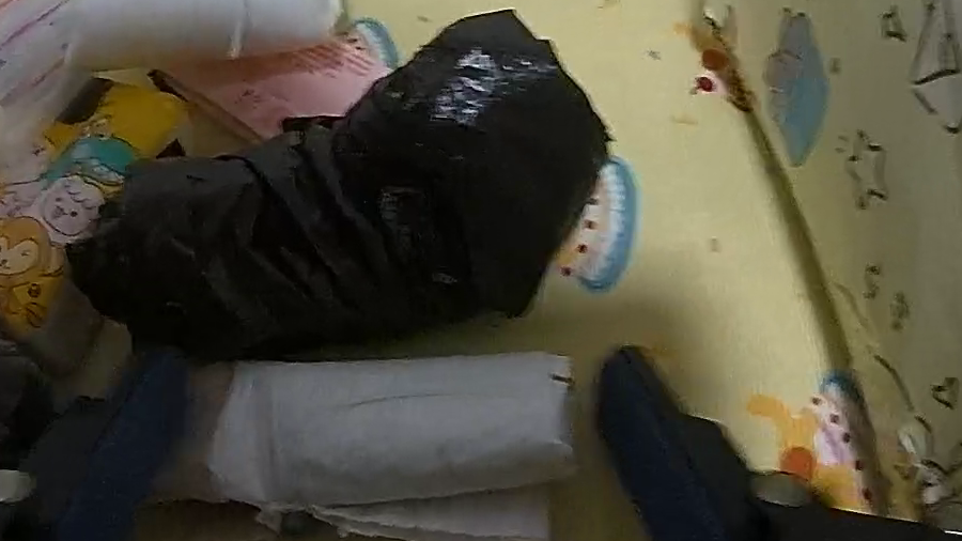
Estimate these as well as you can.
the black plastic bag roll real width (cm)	4.7
